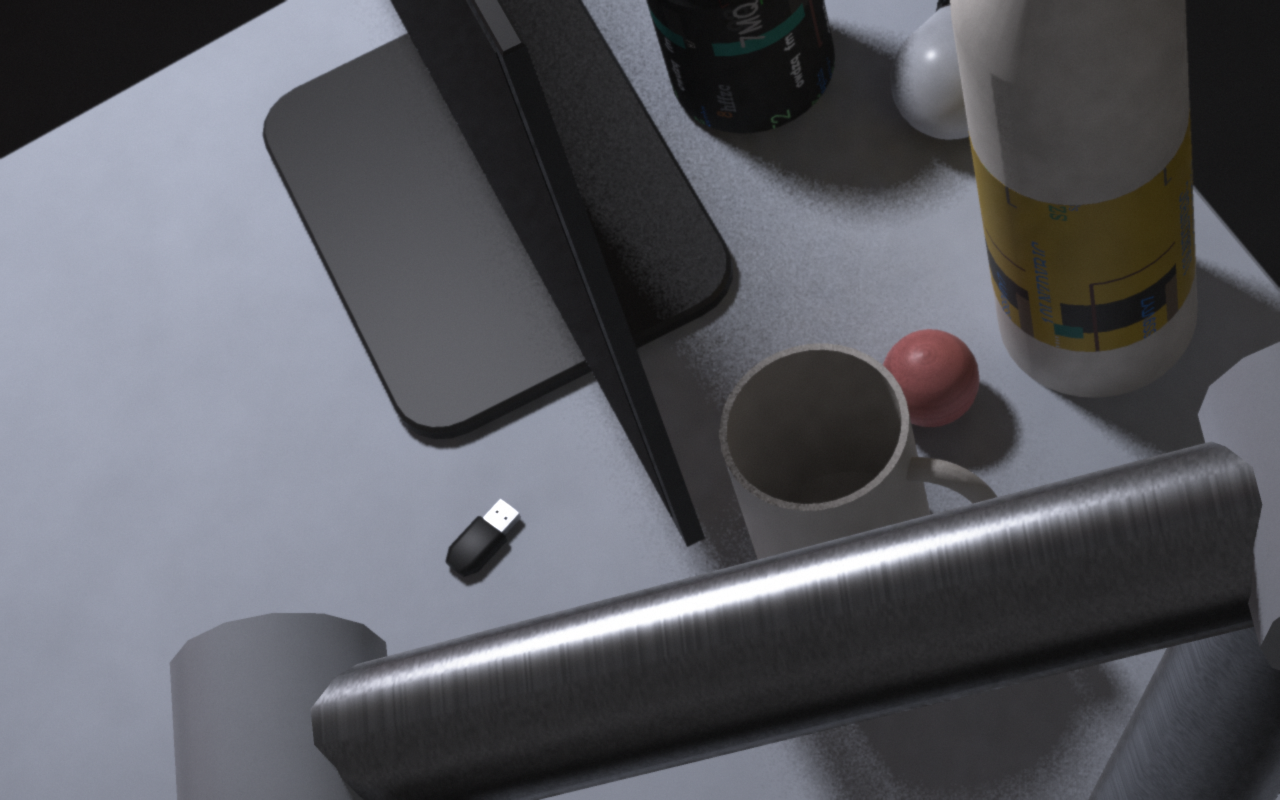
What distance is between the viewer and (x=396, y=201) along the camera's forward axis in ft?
4.611

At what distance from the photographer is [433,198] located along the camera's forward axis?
140.2cm

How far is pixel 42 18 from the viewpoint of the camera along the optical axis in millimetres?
2314

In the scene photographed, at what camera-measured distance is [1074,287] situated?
1.219 meters

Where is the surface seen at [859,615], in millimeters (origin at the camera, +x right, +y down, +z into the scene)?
(55, 54, 741)

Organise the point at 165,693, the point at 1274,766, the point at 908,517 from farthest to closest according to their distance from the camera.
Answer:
1. the point at 165,693
2. the point at 908,517
3. the point at 1274,766

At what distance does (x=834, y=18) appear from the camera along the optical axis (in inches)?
56.05

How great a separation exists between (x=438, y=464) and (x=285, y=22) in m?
0.275

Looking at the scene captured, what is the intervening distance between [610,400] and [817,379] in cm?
9.4

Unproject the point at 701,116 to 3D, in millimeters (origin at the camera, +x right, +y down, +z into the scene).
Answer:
(29, -134, 1394)

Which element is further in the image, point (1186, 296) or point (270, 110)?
point (270, 110)

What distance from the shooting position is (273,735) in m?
0.782

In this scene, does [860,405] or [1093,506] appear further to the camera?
[860,405]

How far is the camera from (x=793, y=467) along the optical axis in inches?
50.44

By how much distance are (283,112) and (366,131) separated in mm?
46

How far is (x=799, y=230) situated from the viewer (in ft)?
4.487

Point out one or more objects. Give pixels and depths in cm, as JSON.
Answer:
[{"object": "monitor", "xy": [454, 241], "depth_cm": 138.8}, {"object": "mug", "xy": [827, 450], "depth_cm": 127.9}]

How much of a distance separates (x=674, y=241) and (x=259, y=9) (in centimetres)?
99.0
